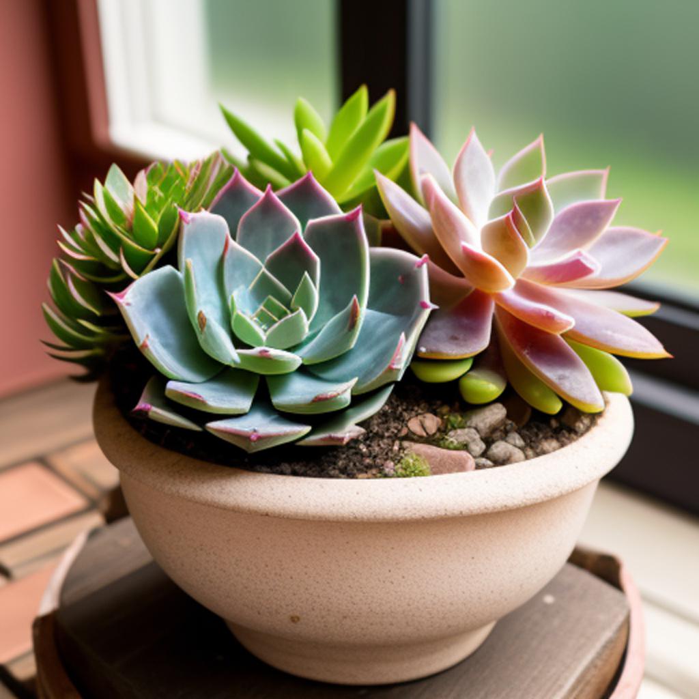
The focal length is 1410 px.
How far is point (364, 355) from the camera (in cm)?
50.1
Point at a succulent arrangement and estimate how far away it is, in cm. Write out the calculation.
Pixel: (341, 300)
Opposite edges: (52, 284), (660, 250)
Span in pixels = √((660 − 52)² + (284 − 250)²) = 609 px
Real span ≈ 22.7 cm
Distance = focal length × real span ÷ span in pixels = 1410 × 22.7 ÷ 609 = 52.6 cm
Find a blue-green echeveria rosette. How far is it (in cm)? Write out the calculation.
Pixel: (274, 319)
Opposite edges: (140, 347), (426, 286)
Span in pixels = √((426 − 140)² + (347 − 286)²) = 292 px
Real span ≈ 10.4 cm
Distance = focal length × real span ÷ span in pixels = 1410 × 10.4 ÷ 292 = 50.2 cm
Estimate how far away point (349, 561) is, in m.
0.496
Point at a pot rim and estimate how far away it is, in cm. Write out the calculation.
Pixel: (366, 492)
Opposite edges: (106, 454), (613, 467)
Span in pixels = √((613 − 106)² + (467 − 454)²) = 507 px
Real span ≈ 17.8 cm
Distance = focal length × real span ÷ span in pixels = 1410 × 17.8 ÷ 507 = 49.5 cm
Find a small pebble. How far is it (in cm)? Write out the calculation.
Pixel: (442, 458)
Opposite edges: (403, 445), (474, 467)
Span in pixels = √((474 − 403)² + (467 − 445)²) = 74 px
Real span ≈ 2.7 cm
Distance = focal length × real span ÷ span in pixels = 1410 × 2.7 ÷ 74 = 51.4 cm
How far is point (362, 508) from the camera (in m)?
0.481
